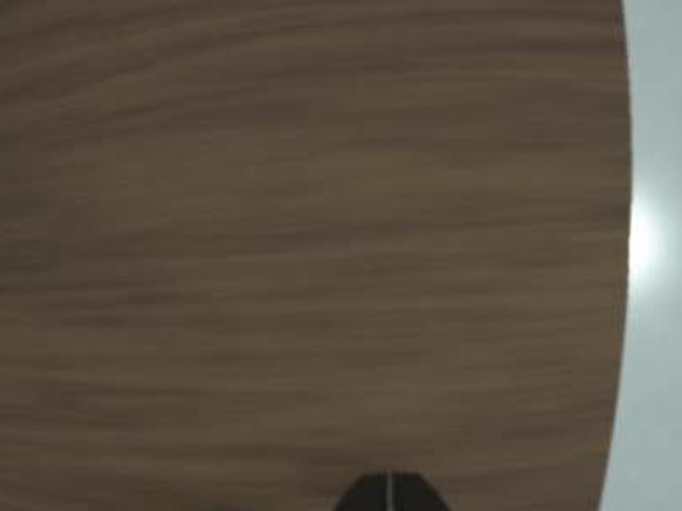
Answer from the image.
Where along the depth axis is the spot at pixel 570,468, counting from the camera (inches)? Roughly 6.8 in from the viewpoint.
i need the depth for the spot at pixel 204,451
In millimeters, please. Somewhere near 185 mm.
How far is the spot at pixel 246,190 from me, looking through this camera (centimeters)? Around 16.2 cm.
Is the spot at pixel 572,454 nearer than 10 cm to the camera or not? No
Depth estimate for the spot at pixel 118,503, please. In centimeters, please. Depth: 19.7 cm.
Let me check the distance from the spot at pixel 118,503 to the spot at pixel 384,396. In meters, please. Straight line: 0.134 m.
